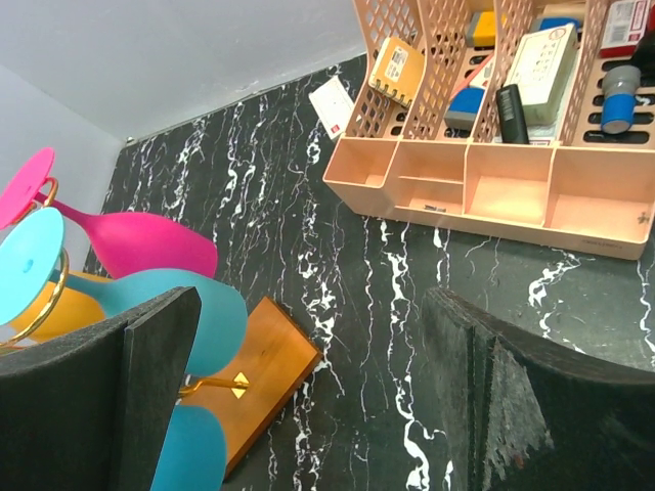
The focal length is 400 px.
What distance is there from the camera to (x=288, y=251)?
589mm

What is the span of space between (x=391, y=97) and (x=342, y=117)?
0.091 m

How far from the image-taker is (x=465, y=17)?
0.540m

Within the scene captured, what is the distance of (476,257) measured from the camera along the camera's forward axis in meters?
0.451

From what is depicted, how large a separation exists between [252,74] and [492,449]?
801 mm

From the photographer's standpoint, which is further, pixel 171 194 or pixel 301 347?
pixel 171 194

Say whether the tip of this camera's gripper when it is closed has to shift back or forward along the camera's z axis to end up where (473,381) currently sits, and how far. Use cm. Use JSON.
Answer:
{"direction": "back", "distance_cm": 4.8}

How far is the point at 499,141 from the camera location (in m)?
0.457

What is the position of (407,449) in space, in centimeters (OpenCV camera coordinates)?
(8.2, 20.6, 41.2)

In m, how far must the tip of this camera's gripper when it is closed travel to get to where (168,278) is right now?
0.197

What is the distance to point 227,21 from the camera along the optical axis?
2.216 feet

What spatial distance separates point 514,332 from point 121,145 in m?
1.097

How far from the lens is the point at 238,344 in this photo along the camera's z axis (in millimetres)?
343

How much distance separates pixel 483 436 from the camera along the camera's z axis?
3.75 inches

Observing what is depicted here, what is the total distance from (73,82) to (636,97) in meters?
0.970

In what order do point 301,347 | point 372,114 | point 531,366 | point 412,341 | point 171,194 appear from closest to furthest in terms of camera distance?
point 531,366 < point 412,341 < point 301,347 < point 372,114 < point 171,194

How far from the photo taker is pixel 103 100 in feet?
2.864

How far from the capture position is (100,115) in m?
0.915

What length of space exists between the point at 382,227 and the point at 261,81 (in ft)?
1.422

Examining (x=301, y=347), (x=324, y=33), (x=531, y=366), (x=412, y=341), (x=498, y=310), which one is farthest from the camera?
(x=324, y=33)

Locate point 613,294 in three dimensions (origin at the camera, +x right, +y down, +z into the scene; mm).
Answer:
(268, 42, 375)

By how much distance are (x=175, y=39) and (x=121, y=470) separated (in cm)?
78.7

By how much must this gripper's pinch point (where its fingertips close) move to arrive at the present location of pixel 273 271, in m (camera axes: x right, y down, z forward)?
(-0.071, 0.016, 0.439)

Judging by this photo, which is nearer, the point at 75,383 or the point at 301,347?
the point at 75,383

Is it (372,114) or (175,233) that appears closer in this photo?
(175,233)

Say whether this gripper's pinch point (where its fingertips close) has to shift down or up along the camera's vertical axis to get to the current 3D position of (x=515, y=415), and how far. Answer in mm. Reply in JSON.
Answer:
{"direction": "down", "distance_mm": 17}

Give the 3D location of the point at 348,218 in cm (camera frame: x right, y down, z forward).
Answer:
(2.8, -4.3, 55.9)
